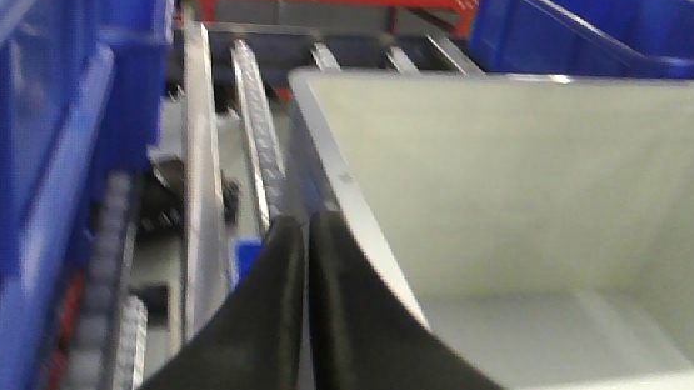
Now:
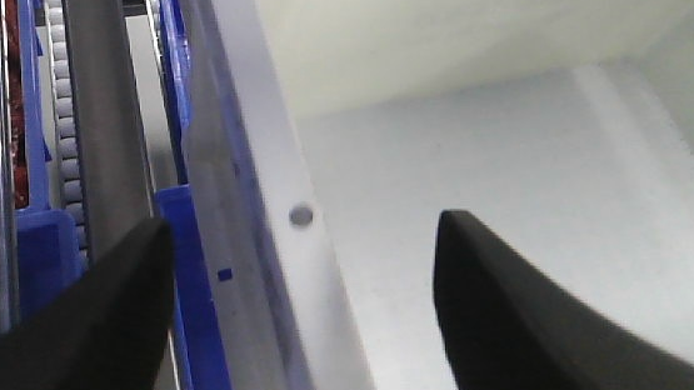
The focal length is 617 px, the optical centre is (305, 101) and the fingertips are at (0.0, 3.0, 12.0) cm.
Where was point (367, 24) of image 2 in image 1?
[397, 201]
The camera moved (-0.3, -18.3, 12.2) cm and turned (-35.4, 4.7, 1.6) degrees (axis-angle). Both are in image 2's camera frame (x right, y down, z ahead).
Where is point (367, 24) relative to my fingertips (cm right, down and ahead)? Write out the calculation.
Match in image 1: (397, 201)
Lens distortion: small
Corrected for the turn = (397, 201) rotated by (35.4, -4.7, -1.6) degrees = (348, -204)
Disparity in y = -204 - 24 = -228 px
Pixels from centre = -204 - 101 = -305 px
Depth = (focal length * move down - pixels from centre * move ahead) / disparity = (617 * (-18.3) - (-305) * 12.2) / (-228) = (-11291.1 - (-3721)) / (-228) = -7570.1 / (-228) = 33.2 cm
Right of the camera = (x - centre x) * depth / focal length = (367 - 305) * 33.2 / 617 = 3.3 cm
Down from the camera = (y - centre y) * depth / focal length = (24 - 101) * 33.2 / 617 = -4.1 cm
Offset = (right, down, depth) - fingertips = (3.3, -4.1, 33.2) - (0.0, 3.0, 12.0) = (3.3, -7.1, 21.2) cm
Would the fingertips close on that exact spot? no
